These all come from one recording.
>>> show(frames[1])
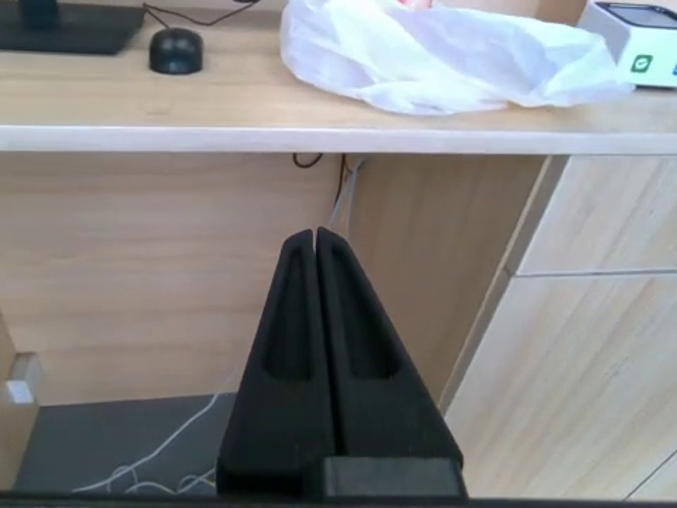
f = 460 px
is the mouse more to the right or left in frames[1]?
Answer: left
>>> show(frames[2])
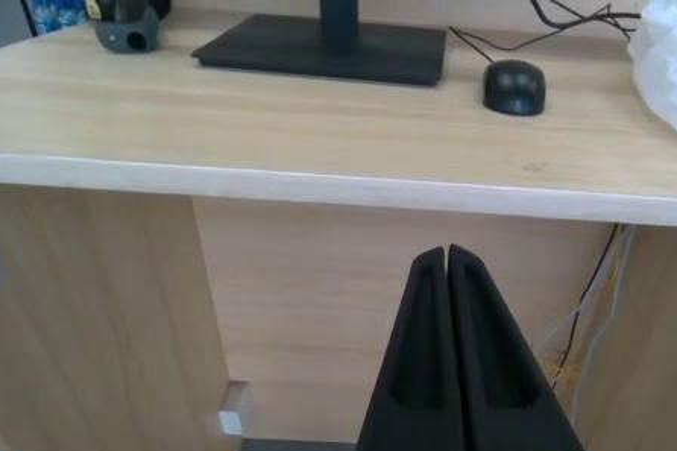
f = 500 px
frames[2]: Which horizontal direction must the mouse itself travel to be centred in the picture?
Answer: left
